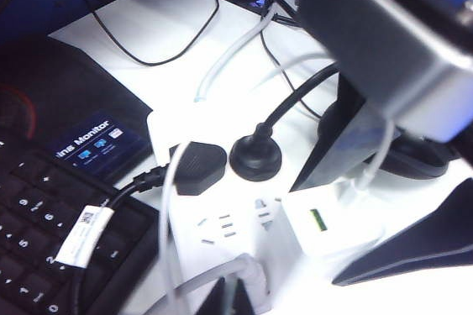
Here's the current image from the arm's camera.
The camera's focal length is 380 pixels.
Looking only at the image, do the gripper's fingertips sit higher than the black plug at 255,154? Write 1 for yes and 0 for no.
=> 0
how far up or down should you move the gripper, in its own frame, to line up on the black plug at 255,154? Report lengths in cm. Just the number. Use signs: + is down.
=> 6.1
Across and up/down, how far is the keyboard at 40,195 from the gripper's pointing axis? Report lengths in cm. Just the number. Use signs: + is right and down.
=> [-13.6, 7.6]
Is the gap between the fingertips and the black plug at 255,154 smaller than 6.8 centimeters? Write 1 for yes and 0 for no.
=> 0
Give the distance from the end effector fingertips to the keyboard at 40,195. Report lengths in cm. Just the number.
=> 20.1
